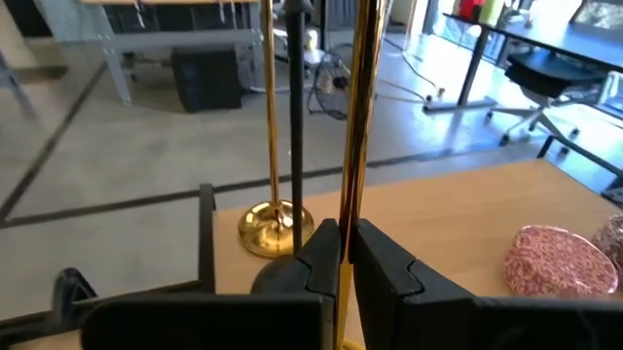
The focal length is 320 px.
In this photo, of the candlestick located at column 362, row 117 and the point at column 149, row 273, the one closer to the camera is the candlestick located at column 362, row 117.
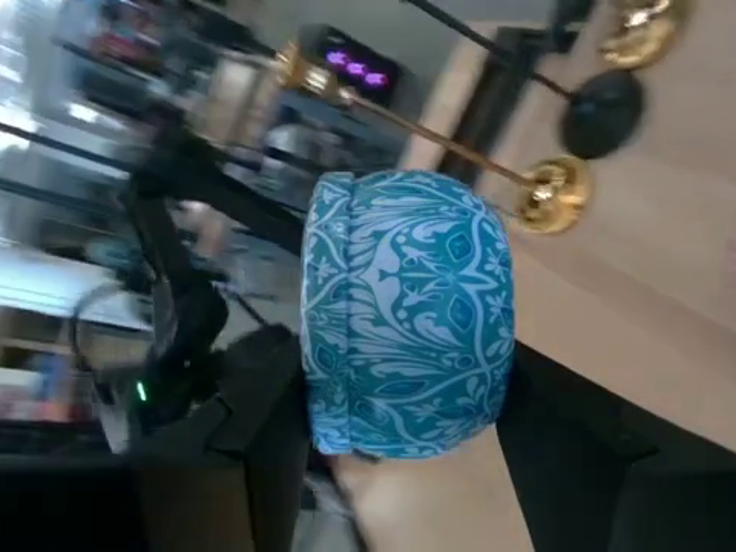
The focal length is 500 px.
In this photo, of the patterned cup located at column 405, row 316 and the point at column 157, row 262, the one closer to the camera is the patterned cup located at column 405, row 316.
